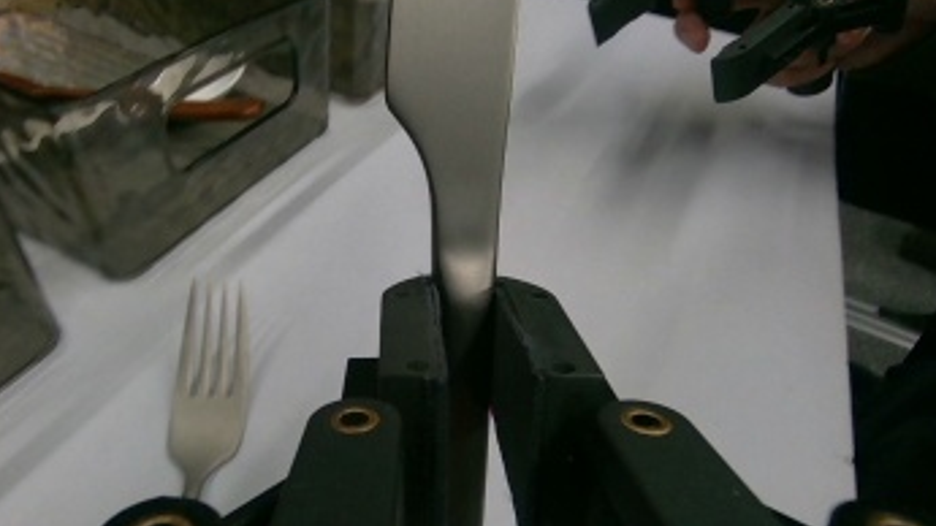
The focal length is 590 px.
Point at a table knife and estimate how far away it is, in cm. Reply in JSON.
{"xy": [454, 115], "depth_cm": 9.2}
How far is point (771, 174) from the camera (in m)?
0.344
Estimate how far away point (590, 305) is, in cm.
25.2
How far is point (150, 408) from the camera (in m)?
0.196
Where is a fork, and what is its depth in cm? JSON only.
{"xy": [207, 372], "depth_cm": 20.5}
